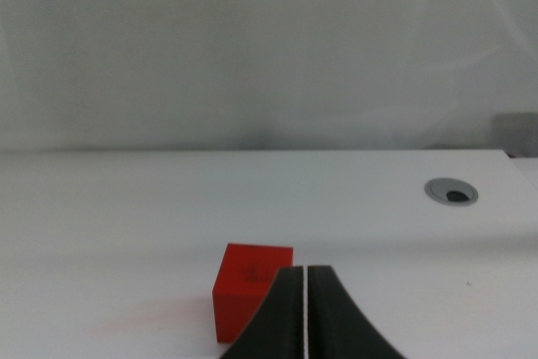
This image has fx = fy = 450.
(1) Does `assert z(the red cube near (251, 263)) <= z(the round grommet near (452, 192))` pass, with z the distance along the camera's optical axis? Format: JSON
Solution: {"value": "yes"}
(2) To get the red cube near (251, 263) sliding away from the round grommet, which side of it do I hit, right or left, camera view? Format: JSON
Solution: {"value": "right"}
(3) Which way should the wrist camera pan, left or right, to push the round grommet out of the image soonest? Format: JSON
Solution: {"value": "left"}
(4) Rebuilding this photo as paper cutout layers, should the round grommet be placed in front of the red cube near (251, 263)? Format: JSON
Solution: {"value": "no"}
